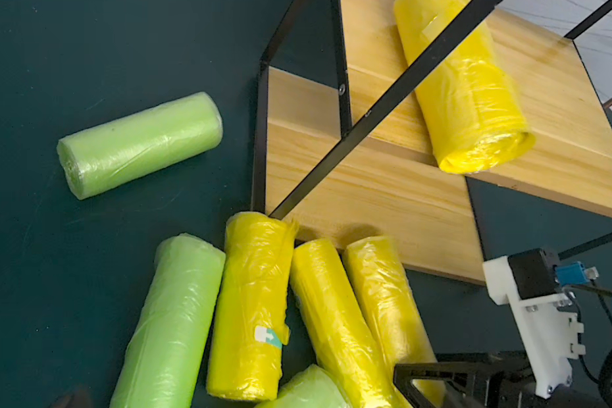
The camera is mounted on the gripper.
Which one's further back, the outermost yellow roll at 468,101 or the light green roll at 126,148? The light green roll lies farther out.
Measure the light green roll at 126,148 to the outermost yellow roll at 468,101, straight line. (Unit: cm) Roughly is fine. approx 26 cm
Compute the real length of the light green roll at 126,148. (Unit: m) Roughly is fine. Roughly 0.14 m.
